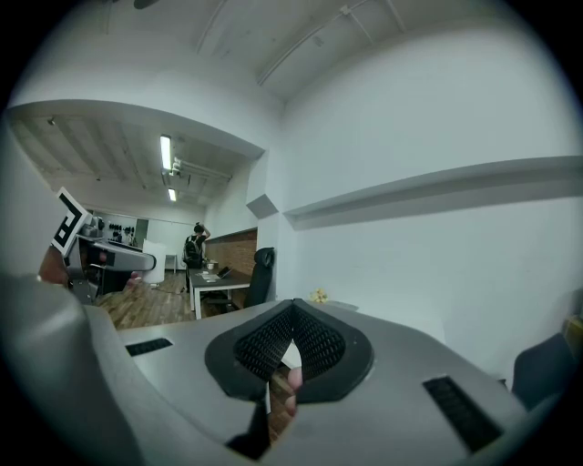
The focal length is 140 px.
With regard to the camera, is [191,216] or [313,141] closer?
[313,141]

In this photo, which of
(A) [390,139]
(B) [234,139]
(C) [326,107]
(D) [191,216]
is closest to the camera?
(A) [390,139]

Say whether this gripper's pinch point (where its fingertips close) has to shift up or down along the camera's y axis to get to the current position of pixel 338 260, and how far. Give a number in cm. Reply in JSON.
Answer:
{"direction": "down", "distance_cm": 13.4}

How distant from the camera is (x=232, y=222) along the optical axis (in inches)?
89.74

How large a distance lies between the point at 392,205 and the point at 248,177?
197.1 cm

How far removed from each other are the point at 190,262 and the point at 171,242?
11.516 ft

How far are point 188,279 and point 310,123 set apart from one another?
12.260 ft

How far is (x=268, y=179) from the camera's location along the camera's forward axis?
1.13 meters

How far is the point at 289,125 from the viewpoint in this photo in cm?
128.5

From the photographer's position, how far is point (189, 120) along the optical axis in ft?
2.58

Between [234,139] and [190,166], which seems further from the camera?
[190,166]

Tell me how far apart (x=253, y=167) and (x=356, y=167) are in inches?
43.66

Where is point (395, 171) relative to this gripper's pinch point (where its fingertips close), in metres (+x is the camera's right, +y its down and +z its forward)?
(0.510, -0.356, 0.440)

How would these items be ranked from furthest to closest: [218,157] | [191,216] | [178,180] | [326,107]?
[191,216] > [178,180] > [218,157] > [326,107]

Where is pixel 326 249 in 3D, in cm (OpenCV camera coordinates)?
(25.1, 12.0, 99.5)

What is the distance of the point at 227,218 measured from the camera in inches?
101.05

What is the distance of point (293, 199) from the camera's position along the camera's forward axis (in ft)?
3.57

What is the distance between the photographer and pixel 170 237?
4361 mm

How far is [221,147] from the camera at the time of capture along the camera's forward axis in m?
2.33

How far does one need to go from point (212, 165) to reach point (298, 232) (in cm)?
301.4

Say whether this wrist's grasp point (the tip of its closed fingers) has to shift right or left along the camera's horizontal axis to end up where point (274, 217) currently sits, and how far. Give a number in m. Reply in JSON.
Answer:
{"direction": "left", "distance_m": 0.153}

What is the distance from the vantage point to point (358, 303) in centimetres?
76.6

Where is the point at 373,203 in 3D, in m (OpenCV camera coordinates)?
(0.497, -0.187, 0.773)

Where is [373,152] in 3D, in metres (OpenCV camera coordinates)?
(0.449, -0.449, 0.633)

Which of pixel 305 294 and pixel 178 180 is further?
pixel 178 180

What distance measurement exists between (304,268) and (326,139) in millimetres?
1024

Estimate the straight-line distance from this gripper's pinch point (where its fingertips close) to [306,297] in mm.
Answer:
1089
